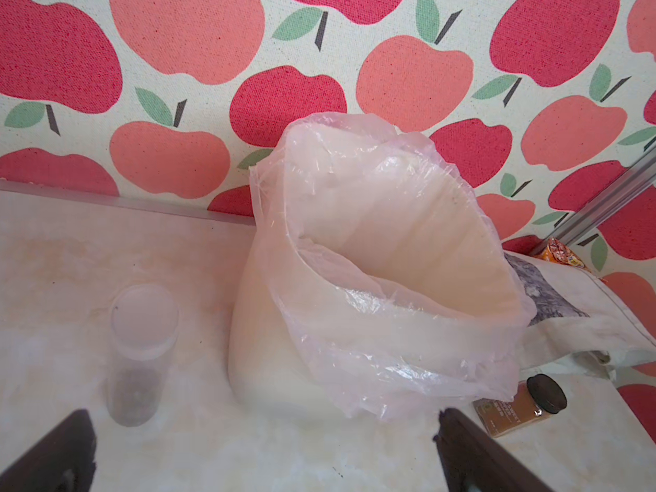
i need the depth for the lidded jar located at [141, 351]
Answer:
About 24.2 cm.
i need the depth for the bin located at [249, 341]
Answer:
About 34.7 cm.
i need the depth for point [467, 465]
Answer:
About 9.1 cm.
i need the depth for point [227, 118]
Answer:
About 50.3 cm.
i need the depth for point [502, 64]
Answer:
About 57.5 cm.
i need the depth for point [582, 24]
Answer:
About 56.3 cm.
